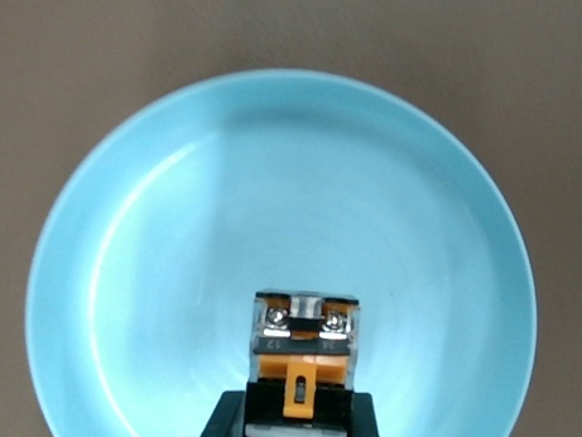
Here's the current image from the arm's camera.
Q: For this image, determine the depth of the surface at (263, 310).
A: 5.7 inches
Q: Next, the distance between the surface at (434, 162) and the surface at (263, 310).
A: 3.4 inches
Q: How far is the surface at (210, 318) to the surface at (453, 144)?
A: 4.4 inches
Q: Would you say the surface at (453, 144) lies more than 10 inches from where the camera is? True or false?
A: False
